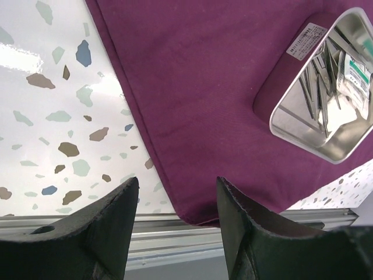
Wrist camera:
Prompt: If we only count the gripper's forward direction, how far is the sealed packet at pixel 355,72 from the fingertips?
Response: 0.210 m

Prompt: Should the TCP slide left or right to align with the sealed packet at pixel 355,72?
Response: right

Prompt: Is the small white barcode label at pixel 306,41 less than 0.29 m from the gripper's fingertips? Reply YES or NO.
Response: YES

